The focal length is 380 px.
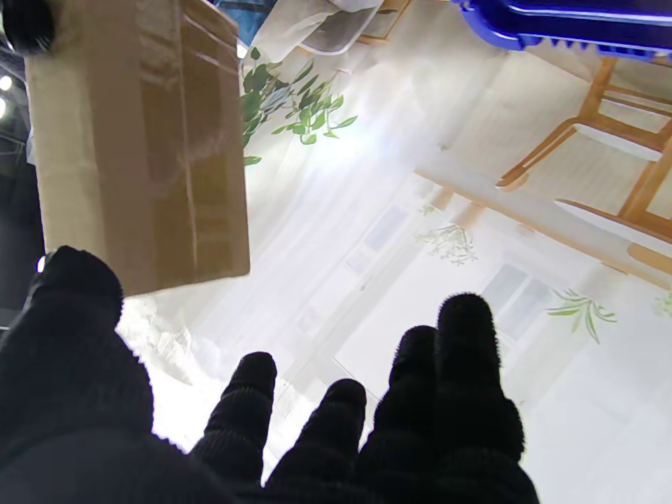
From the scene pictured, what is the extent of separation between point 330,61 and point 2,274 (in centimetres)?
358.1

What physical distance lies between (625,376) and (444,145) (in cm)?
44.9

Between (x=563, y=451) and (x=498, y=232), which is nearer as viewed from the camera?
(x=563, y=451)

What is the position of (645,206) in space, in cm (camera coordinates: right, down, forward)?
(43.5, -6.3, 59.6)

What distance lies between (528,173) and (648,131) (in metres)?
0.16

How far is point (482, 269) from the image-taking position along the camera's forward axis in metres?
0.64

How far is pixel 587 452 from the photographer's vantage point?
0.50 metres

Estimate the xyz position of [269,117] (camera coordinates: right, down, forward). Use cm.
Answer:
(-15.3, -30.3, 86.3)

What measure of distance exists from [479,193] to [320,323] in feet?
1.17

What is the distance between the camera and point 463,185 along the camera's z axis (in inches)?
27.80

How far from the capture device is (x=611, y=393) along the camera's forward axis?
0.52m

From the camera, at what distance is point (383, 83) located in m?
0.75

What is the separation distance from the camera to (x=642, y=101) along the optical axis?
2.084 feet

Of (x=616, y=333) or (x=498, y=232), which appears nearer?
(x=616, y=333)

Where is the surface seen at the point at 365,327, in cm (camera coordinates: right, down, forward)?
(4.9, 13.1, 66.4)

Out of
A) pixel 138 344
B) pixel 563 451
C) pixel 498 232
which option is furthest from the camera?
pixel 138 344

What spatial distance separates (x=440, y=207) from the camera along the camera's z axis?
70.5 cm

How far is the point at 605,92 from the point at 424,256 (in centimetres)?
37.6

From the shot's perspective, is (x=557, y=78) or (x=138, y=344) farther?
(x=138, y=344)

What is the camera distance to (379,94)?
754 mm

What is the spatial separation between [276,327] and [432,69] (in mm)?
552

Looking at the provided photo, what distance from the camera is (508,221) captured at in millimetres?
655

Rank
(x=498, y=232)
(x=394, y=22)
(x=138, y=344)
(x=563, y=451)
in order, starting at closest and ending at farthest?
1. (x=563, y=451)
2. (x=498, y=232)
3. (x=394, y=22)
4. (x=138, y=344)
